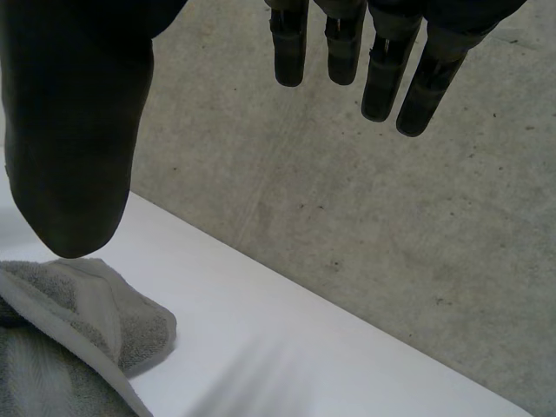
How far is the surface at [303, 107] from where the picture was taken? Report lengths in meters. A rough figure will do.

Roughly 0.69 meters

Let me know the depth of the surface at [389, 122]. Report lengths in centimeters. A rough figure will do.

Roughly 64 centimeters

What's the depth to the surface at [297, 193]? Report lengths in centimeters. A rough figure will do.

Roughly 71 centimeters

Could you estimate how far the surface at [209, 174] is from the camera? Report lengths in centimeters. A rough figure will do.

Roughly 77 centimeters

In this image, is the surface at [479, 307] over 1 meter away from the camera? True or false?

False

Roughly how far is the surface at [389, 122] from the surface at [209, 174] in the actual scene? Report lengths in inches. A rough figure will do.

Roughly 15 inches

